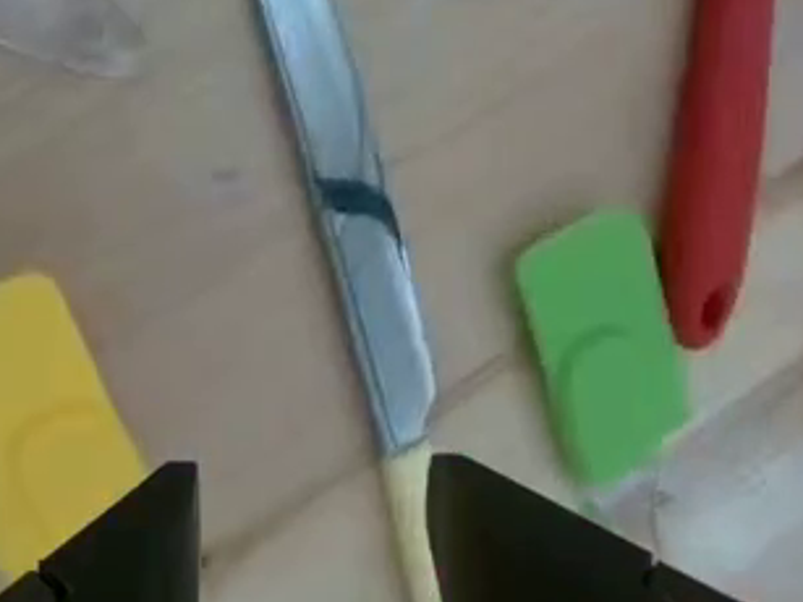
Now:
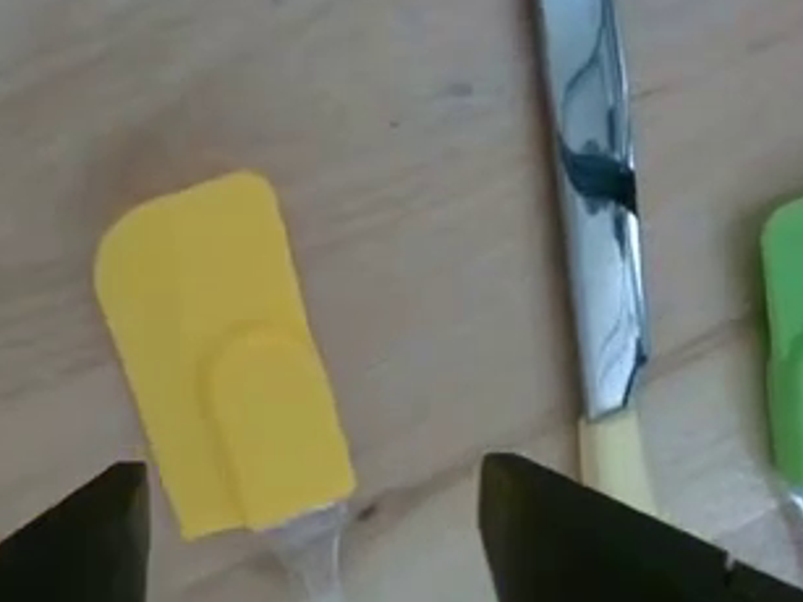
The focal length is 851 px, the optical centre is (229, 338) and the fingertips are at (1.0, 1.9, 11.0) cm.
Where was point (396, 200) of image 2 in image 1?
[178, 282]
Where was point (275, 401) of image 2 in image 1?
[87, 477]
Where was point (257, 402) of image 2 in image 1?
[69, 480]
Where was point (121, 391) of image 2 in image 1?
out of view
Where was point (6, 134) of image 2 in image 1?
out of view
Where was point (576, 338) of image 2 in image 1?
[366, 386]
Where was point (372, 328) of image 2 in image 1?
[176, 398]
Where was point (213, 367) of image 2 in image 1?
[21, 452]
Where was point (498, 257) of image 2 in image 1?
[283, 324]
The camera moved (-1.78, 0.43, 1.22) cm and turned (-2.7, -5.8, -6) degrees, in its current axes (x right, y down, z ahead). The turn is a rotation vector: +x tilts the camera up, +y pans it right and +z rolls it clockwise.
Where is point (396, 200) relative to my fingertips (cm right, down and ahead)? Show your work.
Same point in image 1: (178, 282)
Lens distortion: small
Without the rotation = (178, 282) rotated by (2.7, 5.8, 6) degrees = (272, 241)
Shift in x = 272 - 396 = -124 px
Pixels from centre = 272 - 229 = 43 px
Depth = (focal length × move right - pixels from centre × move ahead) / shift = (851 × (-1.78) - 43 × 1.22) / (-124) = (-1514.78 - 52.46) / (-124) = -1567.24 / (-124) = 12.6 cm
Right of the camera = (x - centre x) × depth / focal length = (396 - 229) × 12.6 / 851 = 2.5 cm
Down from the camera = (y - centre y) × depth / focal length = (200 - 338) × 12.6 / 851 = -2.0 cm
From the fingertips = (right, down, depth) - fingertips = (2.5, -2.0, 12.6) - (1.0, 1.9, 11.0) = (1.5, -3.9, 1.6) cm
Would closing now pinch that exact spot? no
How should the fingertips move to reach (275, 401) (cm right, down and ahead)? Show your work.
Same point in image 1: (87, 477)
Lens distortion: small
Without the rotation = (87, 477) rotated by (2.7, 5.8, 6) degrees = (163, 424)
Shift in x = 163 - 275 = -112 px
Pixels from centre = 163 - 229 = -66 px
Depth = (focal length × move right - pixels from centre × move ahead) / shift = (851 × (-1.78) - (-66) × 1.22) / (-112) = (-1514.78 - (-80.52)) / (-112) = -1434.26 / (-112) = 12.8 cm
Right of the camera = (x - centre x) × depth / focal length = (275 - 229) × 12.8 / 851 = 0.7 cm
Down from the camera = (y - centre y) × depth / focal length = (401 - 338) × 12.8 / 851 = 0.9 cm
From the fingertips = (right, down, depth) - fingertips = (0.7, 0.9, 12.8) - (1.0, 1.9, 11.0) = (-0.3, -1.0, 1.8) cm
Would closing now pinch that exact spot? no
